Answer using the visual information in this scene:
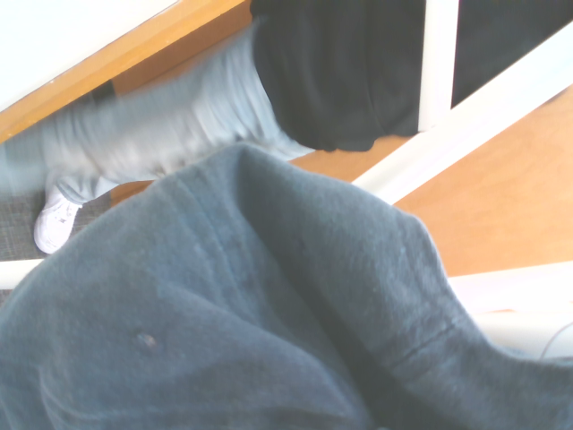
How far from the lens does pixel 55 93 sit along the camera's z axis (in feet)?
2.154

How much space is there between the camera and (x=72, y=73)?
647 millimetres

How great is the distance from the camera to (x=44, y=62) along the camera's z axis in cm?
63.3

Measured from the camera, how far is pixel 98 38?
0.619 metres

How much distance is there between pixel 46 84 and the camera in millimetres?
661

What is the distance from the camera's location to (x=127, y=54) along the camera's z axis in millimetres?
626
